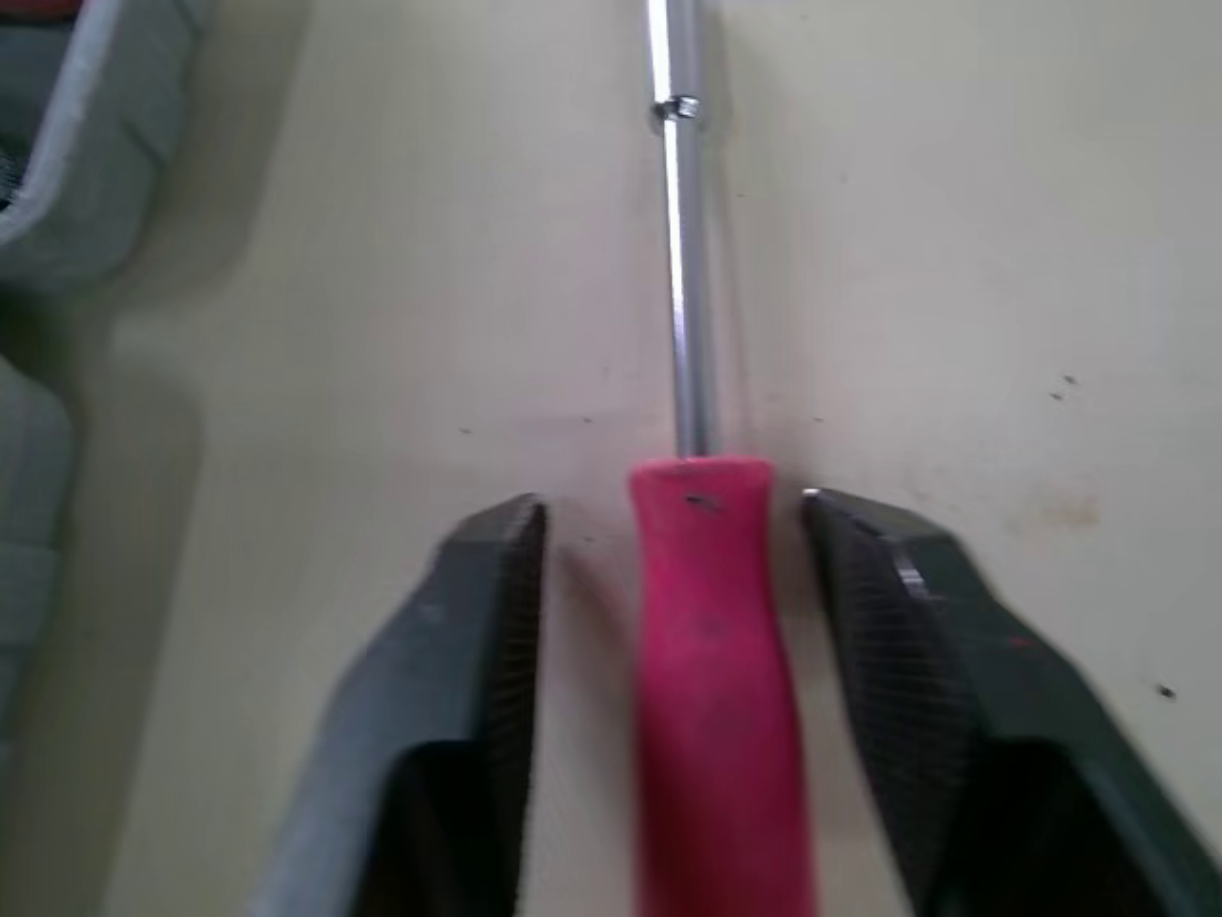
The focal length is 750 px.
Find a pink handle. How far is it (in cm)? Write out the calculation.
Pixel: (718, 746)
Edges: (638, 689), (791, 686)
Span in the image = sqrt((791 - 638)^2 + (689 - 686)^2) = 153 px
True span ≈ 1.8 cm
Distance = focal length * true span / span in the image = 750 * 1.8 / 153 = 8.8 cm
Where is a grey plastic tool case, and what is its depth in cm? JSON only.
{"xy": [100, 119], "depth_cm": 10.8}
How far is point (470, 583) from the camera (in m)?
0.074
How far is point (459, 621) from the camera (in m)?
0.068
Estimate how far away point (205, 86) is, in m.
0.132
